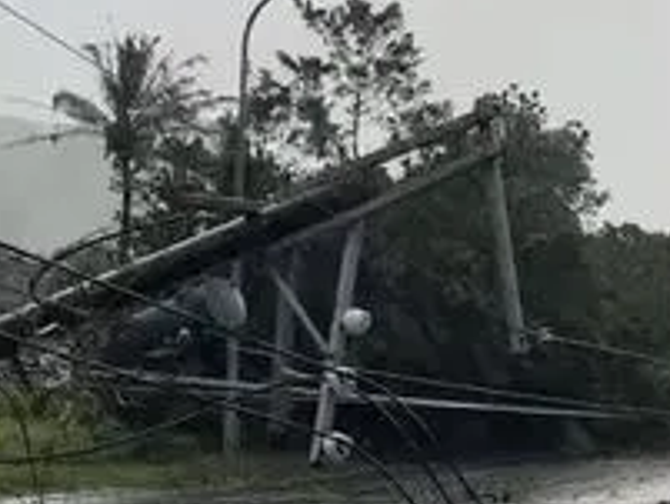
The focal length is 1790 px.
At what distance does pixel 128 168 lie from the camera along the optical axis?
42430mm

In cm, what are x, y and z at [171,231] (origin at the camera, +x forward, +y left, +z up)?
(2918, 267, 32)

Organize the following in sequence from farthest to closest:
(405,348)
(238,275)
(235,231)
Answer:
(405,348), (238,275), (235,231)

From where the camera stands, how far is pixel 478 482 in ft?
85.8

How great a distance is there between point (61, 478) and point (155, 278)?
7.74 metres

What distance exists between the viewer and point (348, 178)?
20154 mm

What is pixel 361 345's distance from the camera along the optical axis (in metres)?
33.5

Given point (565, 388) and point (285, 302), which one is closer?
point (285, 302)

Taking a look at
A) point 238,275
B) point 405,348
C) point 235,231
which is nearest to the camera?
point 235,231

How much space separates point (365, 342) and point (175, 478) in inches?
365

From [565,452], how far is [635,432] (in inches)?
88.1

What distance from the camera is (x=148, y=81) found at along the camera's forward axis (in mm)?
46994

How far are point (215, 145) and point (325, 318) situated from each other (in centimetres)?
542

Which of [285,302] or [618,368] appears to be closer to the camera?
[285,302]

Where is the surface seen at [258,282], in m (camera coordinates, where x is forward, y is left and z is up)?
(31.95, 1.37, -0.54)

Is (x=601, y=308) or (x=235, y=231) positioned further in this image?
(x=601, y=308)

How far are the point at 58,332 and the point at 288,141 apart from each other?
23.3 metres

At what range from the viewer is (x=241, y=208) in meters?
17.9

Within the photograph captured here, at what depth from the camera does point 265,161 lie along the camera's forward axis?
3677 centimetres

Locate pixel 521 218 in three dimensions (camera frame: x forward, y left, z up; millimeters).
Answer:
(35873, -3736, 664)

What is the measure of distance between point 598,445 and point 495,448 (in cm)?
215

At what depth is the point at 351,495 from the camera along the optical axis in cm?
2220

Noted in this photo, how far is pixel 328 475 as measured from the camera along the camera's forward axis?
1029 inches
